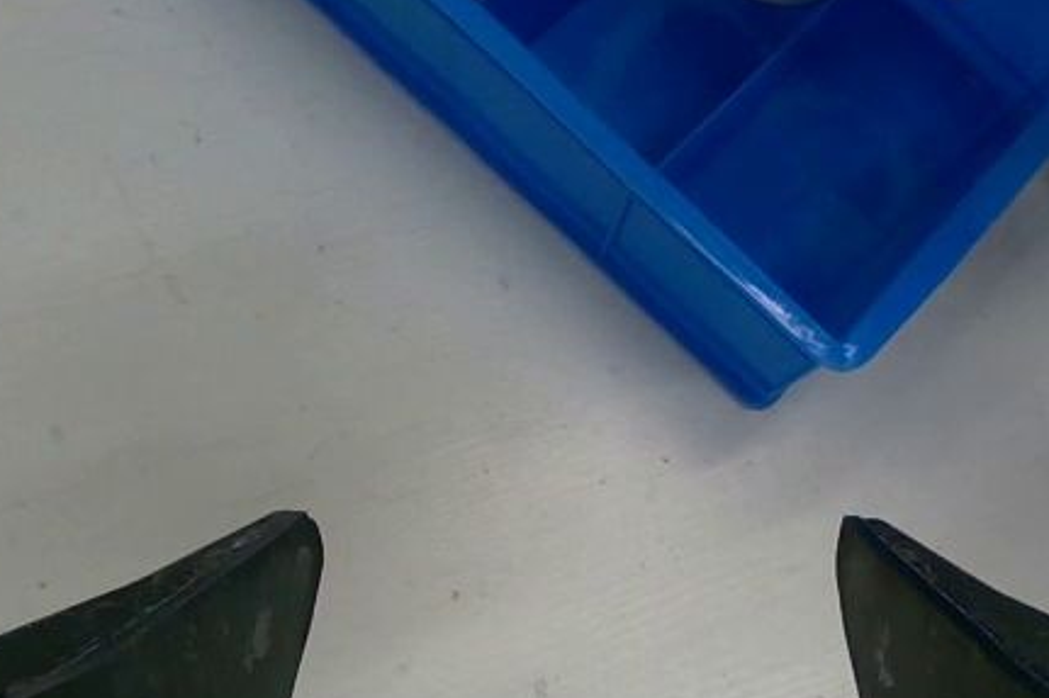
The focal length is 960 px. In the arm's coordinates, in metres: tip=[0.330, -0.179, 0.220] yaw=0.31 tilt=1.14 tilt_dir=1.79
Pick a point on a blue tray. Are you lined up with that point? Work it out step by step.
Blue tray: pixel (780, 176)
Where the gripper would land if lowered vertically: (494, 610)
Gap right in the image ≈ 0.109 m
Gap up in the image ≈ 0.174 m
Image right, in the arm's axes = (cos(yaw), sin(yaw)) = (cos(0.31), sin(0.31)) = (0.952, 0.305)
Image up, in the arm's axes = (-sin(yaw), cos(yaw)) = (-0.305, 0.952)
Move = gap right × image right + gap up × image up = 0.109 × (0.952, 0.305) + 0.174 × (-0.305, 0.952) = (0.051, 0.199) m
Goal = tip + move = (0.330, -0.179) + (0.051, 0.199) = (0.381, 0.020) m
Distance to move = √(0.051² + 0.199²) = 0.205 m
Lined up (within 0.02 m)? 0.205 ≥ 0.02, so no
